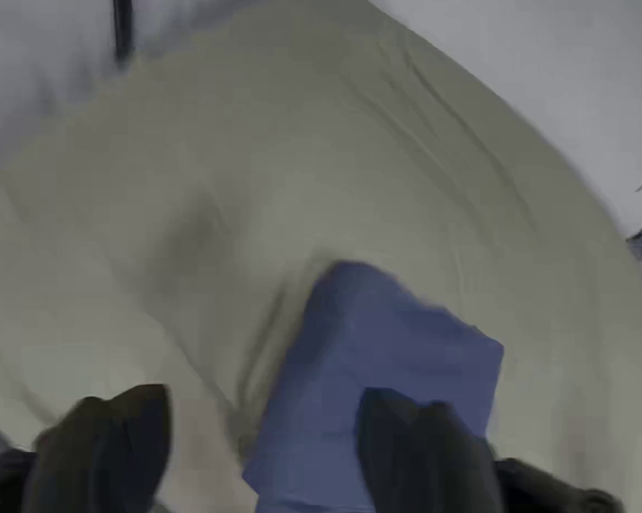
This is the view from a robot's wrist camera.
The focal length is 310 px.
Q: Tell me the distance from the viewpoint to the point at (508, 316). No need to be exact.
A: 366 mm.
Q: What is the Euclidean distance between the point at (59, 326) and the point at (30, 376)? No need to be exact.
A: 56 mm.
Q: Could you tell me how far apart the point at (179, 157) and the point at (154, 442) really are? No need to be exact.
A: 281 mm.
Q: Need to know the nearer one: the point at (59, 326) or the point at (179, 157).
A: The point at (59, 326).
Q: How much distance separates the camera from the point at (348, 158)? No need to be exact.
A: 371 mm.
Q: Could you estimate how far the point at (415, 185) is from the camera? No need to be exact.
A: 396 mm.
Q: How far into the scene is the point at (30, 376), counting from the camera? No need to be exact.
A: 169 mm.
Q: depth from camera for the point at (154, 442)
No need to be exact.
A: 84 mm.
